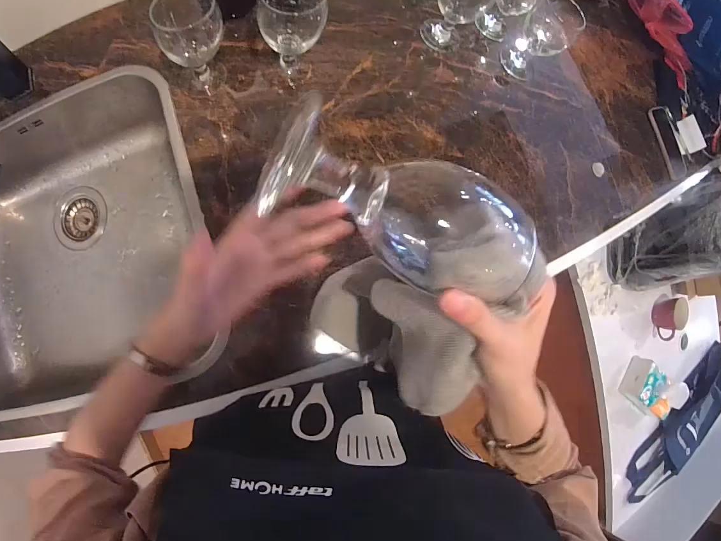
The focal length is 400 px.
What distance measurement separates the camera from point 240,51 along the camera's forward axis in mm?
459

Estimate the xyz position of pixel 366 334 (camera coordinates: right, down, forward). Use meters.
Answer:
(0.008, 0.074, 0.452)

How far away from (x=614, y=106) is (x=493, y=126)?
313 mm

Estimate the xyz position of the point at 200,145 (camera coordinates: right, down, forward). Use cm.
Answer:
(-19.5, -15.1, 43.9)

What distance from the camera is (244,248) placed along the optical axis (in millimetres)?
268

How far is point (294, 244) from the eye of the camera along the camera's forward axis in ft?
0.96

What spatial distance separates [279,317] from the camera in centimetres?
44.2

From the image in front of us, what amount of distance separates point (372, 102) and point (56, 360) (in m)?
0.64

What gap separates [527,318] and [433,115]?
1.188 ft

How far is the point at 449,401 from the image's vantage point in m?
0.27

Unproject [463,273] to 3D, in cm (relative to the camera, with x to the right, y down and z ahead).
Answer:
(5.4, 0.2, 20.4)

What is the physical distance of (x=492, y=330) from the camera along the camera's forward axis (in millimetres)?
220

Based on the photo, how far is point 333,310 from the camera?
1.424 ft

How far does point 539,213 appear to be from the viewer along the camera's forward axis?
1.731 feet

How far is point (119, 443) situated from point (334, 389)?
7.82 inches

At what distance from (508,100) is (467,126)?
0.315 ft

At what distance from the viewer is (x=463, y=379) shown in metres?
0.26
